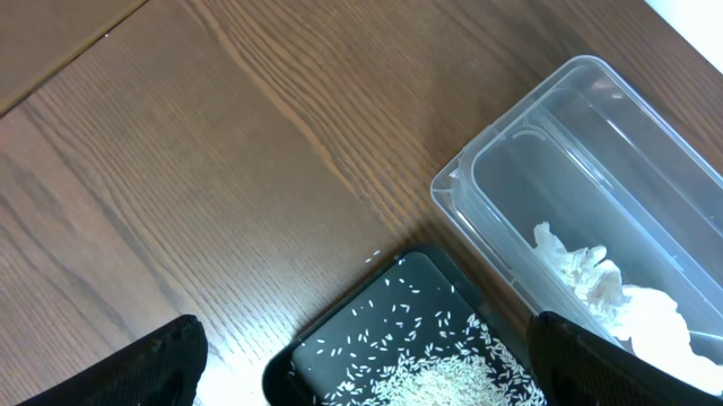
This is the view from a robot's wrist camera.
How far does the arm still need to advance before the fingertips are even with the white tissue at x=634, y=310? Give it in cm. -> 15.9
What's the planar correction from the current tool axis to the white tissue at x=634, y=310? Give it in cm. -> right: 22.2, then down: 13.7
